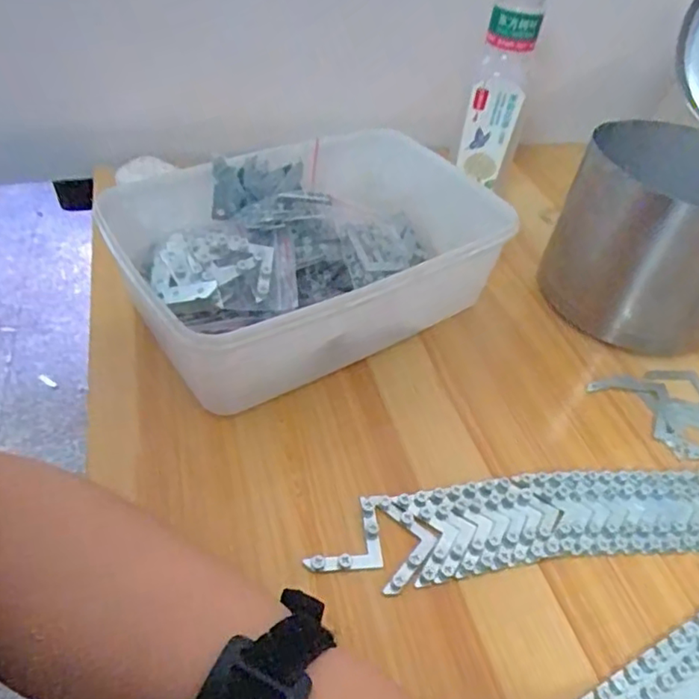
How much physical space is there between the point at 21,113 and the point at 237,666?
0.47 m

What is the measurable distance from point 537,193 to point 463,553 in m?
0.46

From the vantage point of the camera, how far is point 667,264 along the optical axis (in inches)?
16.40

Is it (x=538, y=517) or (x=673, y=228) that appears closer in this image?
(x=538, y=517)

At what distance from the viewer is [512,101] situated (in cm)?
49.0

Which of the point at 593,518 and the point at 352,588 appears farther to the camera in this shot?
the point at 593,518

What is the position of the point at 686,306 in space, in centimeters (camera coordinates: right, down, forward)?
(24.2, -3.1, 41.9)

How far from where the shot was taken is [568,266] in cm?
45.2

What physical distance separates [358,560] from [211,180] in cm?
29.2

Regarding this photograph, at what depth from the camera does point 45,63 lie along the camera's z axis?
1.271 ft

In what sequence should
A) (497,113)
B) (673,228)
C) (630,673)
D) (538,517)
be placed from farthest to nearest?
(497,113) → (673,228) → (538,517) → (630,673)

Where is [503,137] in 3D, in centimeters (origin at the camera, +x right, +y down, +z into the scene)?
(13.6, -18.7, 51.6)

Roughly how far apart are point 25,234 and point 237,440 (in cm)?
168.0

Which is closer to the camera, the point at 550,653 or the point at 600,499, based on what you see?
the point at 550,653

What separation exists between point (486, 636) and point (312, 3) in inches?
14.28

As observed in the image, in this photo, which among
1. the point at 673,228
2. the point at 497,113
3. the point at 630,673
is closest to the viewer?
the point at 630,673

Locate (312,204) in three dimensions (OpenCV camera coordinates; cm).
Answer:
(-2.7, -10.6, 42.7)

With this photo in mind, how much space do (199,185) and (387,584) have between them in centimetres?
31.1

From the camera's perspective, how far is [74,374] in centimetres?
134.3

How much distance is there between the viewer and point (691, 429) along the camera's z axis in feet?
1.30

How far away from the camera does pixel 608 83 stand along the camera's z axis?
2.160ft

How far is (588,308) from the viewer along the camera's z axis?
45.5 centimetres

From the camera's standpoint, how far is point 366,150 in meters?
0.50
